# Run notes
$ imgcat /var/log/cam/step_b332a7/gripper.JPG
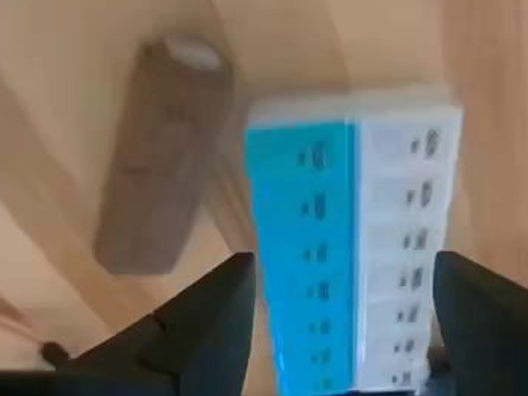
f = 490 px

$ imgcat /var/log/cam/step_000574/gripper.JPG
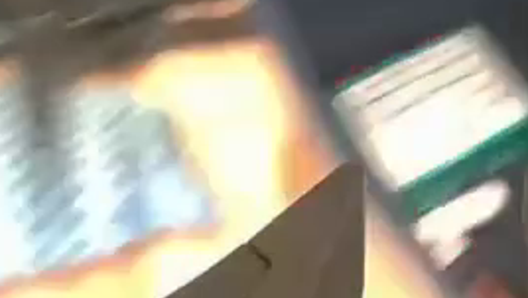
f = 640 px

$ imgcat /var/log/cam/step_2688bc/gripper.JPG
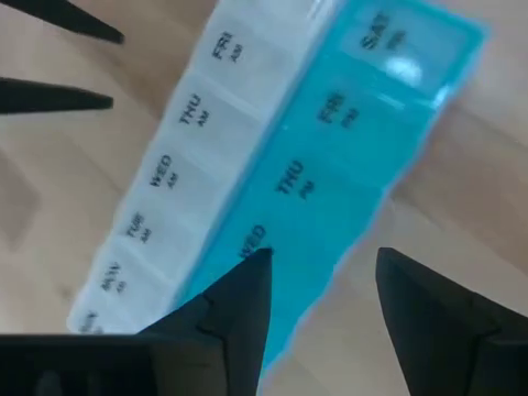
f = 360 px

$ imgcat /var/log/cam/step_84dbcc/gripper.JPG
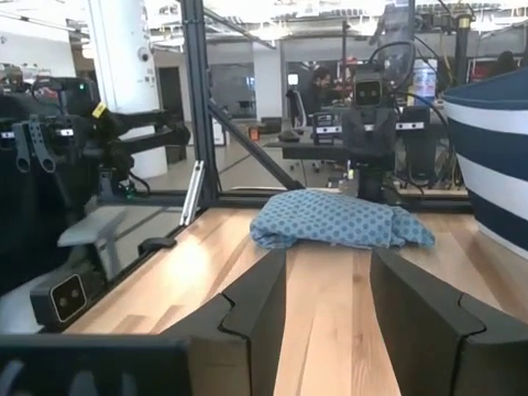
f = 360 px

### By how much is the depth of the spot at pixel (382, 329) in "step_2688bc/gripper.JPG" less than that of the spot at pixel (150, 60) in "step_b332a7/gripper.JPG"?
6.7 centimeters

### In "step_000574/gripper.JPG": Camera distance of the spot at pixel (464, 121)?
51.7 centimeters

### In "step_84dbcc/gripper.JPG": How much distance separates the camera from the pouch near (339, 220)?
57.8 centimeters

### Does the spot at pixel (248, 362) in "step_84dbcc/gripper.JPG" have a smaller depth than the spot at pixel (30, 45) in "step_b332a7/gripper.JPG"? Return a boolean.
true

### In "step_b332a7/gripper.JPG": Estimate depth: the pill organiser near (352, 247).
23.3 centimeters

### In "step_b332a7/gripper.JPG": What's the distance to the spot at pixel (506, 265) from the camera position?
29.4 centimeters

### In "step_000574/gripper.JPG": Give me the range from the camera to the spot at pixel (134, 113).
52.3 centimeters

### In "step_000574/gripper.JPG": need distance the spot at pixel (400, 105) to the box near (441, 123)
3.7 centimeters

